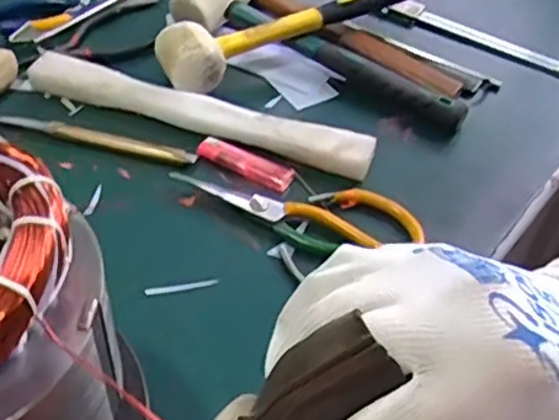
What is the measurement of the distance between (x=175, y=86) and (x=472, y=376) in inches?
17.98

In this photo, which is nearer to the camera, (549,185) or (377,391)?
(377,391)

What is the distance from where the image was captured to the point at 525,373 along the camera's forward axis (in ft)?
0.592

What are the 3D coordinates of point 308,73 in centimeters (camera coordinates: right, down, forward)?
(2.6, -12.4, 64.2)

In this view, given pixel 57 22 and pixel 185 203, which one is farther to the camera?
pixel 57 22

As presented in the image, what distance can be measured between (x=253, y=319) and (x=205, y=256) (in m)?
0.059

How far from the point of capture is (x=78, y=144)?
0.556m

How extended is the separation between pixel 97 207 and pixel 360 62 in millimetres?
265

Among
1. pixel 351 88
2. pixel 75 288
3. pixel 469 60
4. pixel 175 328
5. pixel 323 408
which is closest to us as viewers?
pixel 323 408

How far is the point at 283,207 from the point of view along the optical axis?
51.8 centimetres

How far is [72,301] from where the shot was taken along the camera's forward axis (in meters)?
0.305

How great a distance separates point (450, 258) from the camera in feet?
0.692

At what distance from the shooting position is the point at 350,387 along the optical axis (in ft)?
0.626

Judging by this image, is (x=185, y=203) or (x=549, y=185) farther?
(x=549, y=185)

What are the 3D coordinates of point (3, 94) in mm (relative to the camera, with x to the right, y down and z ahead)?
(-240, -101, 602)

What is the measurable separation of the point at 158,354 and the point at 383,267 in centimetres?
24.8

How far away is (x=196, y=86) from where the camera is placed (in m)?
0.588

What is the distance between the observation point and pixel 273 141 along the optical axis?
559 millimetres

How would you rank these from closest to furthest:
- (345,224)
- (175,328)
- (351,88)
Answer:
(175,328) → (345,224) → (351,88)

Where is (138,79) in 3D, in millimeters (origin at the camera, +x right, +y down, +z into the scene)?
(-122, -113, 603)

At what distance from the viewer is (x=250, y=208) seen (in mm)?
515

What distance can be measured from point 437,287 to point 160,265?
31.4 centimetres

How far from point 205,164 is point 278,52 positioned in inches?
6.33
